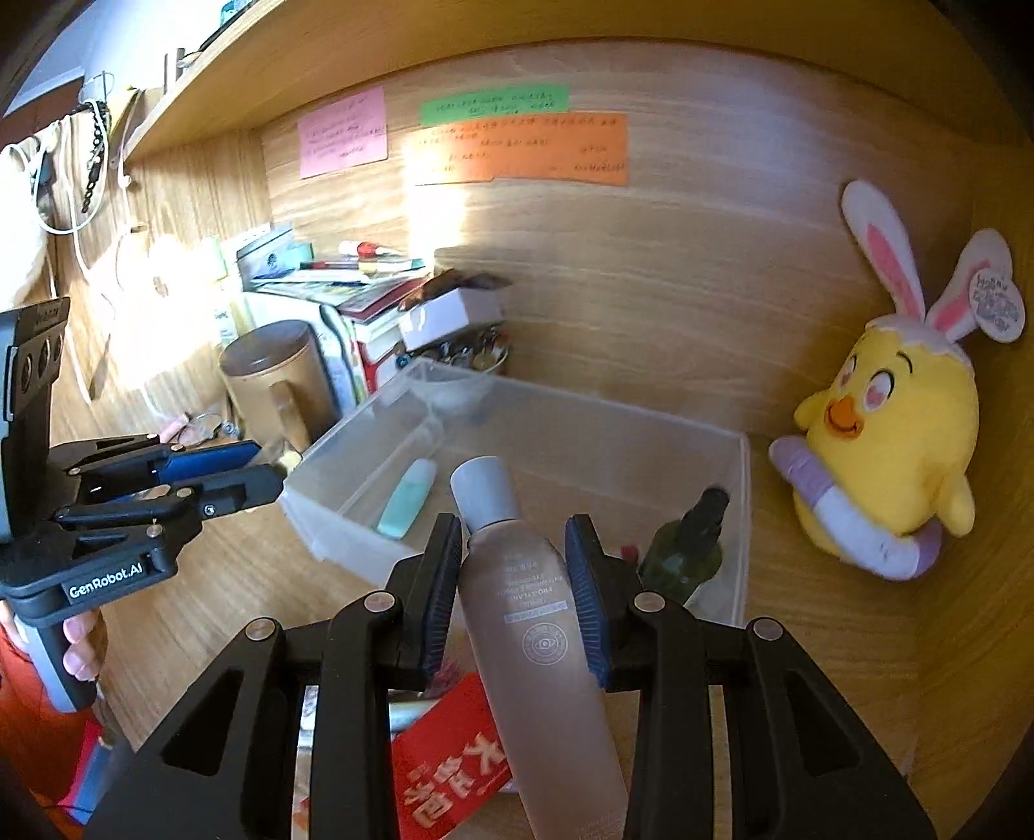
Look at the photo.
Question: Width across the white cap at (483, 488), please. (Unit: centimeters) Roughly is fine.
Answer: Approximately 2cm.

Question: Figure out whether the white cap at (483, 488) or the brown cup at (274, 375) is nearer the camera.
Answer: The white cap sits closer.

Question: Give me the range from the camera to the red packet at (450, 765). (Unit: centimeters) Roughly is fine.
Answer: The depth is 13cm.

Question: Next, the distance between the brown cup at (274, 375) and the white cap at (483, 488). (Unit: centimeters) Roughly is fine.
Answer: Straight line: 24cm.

